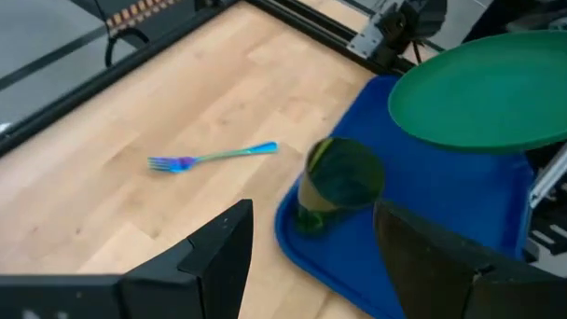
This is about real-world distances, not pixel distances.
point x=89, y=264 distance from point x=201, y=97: 31.3 cm
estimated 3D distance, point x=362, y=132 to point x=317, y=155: 25.0 cm
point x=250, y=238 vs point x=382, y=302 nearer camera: Point x=250, y=238
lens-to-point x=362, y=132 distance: 56.5 cm
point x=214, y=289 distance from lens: 6.8 cm
